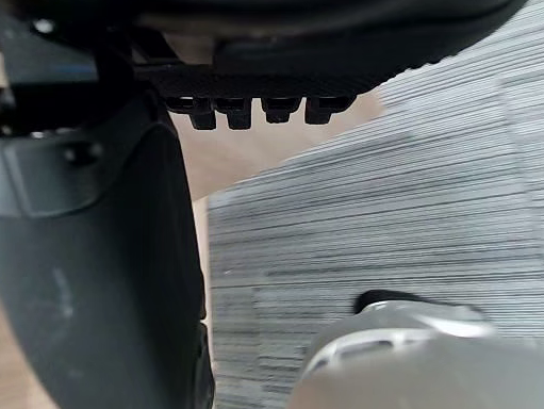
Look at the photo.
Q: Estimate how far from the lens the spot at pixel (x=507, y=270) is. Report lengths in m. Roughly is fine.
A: Around 0.50 metres
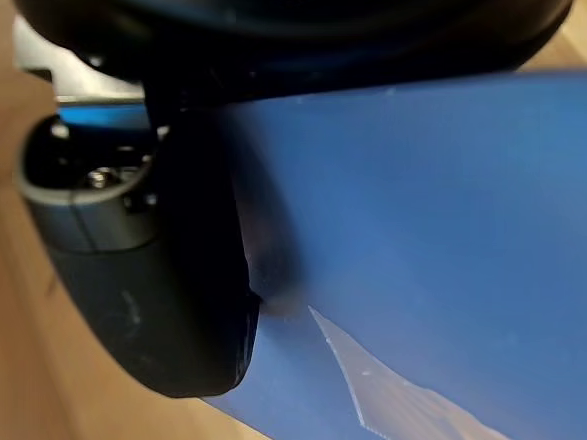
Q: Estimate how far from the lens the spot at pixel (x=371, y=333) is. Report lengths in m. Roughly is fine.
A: Around 0.08 metres
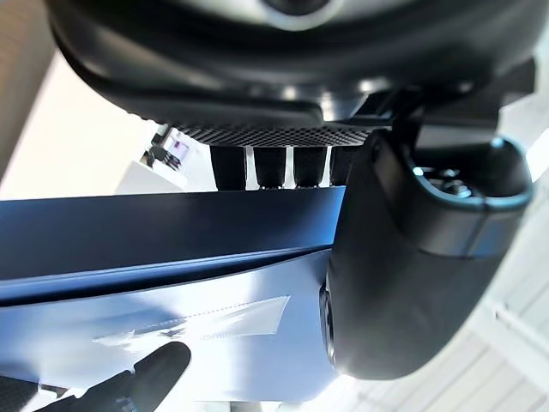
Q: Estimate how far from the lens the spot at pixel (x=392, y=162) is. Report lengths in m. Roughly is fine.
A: Around 0.05 metres
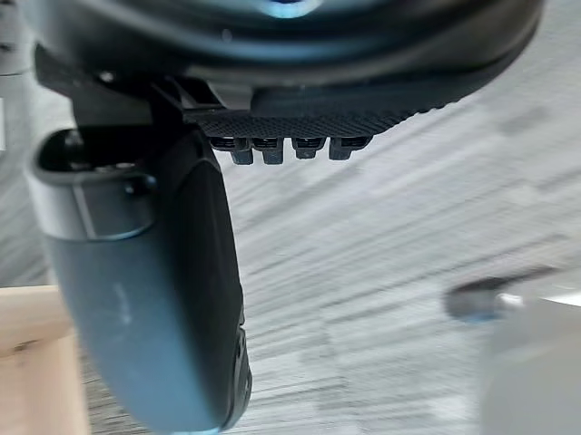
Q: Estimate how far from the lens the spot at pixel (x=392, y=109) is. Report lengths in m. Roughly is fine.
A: Around 0.06 metres
